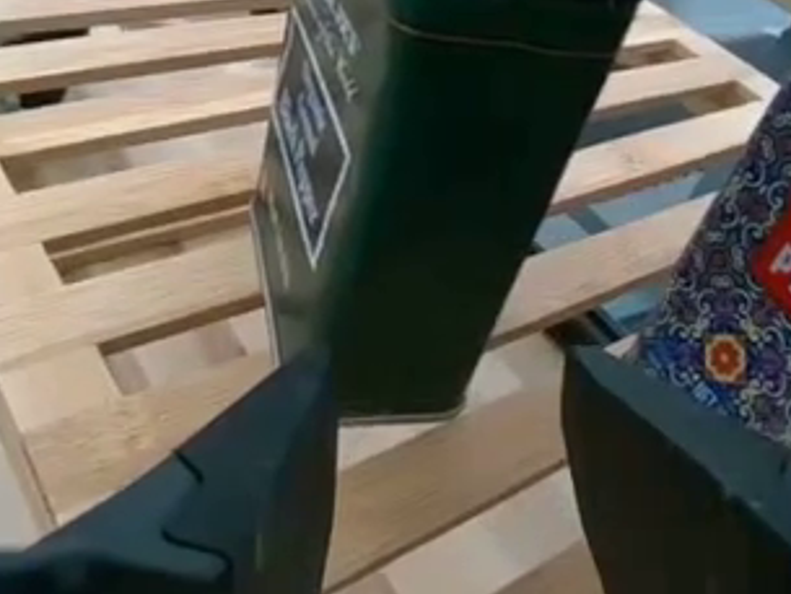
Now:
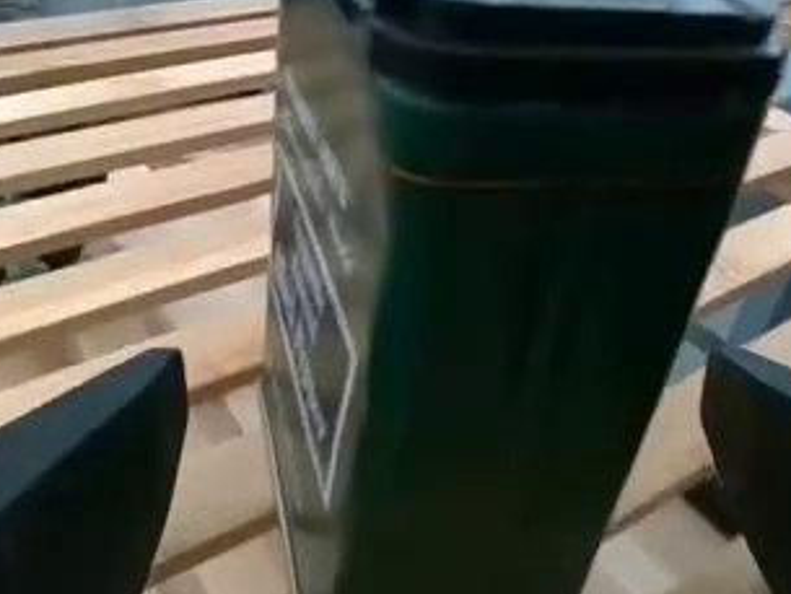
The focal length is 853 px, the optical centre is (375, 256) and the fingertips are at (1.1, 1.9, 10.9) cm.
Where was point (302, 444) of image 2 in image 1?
[292, 234]
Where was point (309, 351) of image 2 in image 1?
[308, 162]
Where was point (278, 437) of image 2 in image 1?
[268, 238]
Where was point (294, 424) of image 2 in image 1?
[286, 221]
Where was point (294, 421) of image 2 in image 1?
[287, 219]
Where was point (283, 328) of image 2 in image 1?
[284, 149]
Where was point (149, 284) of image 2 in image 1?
[156, 120]
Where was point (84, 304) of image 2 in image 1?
[99, 131]
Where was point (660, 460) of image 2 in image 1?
[531, 299]
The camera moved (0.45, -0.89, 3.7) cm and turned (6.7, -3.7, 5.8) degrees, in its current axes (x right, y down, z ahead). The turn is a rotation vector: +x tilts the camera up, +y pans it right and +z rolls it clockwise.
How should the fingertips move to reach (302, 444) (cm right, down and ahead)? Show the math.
In image 1: (292, 234)
Lens distortion: small
With the camera's turn undone = (292, 234) rotated by (-6.7, 3.7, -5.8) degrees = (350, 339)
Parallax in y = 339 - 444 = -105 px
Pixels from centre = 339 - 256 = 83 px
Depth = (focal length · move down - pixels from centre · move ahead) / parallax = (853 · (-0.89) - 83 · 3.7) / (-105) = (-759.17 - 307.1) / (-105) = -1066.27 / (-105) = 10.2 cm
Right of the camera = (x - centre x) · depth / focal length = (302 - 375) · 10.2 / 853 = -0.9 cm
Down from the camera = (y - centre y) · depth / focal length = (444 - 256) · 10.2 / 853 = 2.2 cm
Offset = (right, down, depth) - fingertips = (-0.9, 2.2, 10.2) - (1.1, 1.9, 10.9) = (-2.0, 0.3, -0.7) cm
If I closed now, would that point be between the fingertips? yes
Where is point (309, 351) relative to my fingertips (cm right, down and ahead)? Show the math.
In image 1: (308, 162)
Lens distortion: small
With the camera's turn undone = (308, 162) rotated by (-6.7, 3.7, -5.8) degrees = (359, 267)
Parallax in y = 267 - 351 = -84 px
Pixels from centre = 267 - 256 = 11 px
Depth = (focal length · move down - pixels from centre · move ahead) / parallax = (853 · (-0.89) - 11 · 3.7) / (-84) = (-759.17 - 40.7) / (-84) = -799.87 / (-84) = 9.5 cm
Right of the camera = (x - centre x) · depth / focal length = (309 - 375) · 9.5 / 853 = -0.7 cm
Down from the camera = (y - centre y) · depth / focal length = (351 - 256) · 9.5 / 853 = 1.1 cm
Offset = (right, down, depth) - fingertips = (-0.7, 1.1, 9.5) - (1.1, 1.9, 10.9) = (-1.8, -0.8, -1.4) cm
If I closed now, would that point be between the fingertips? maybe
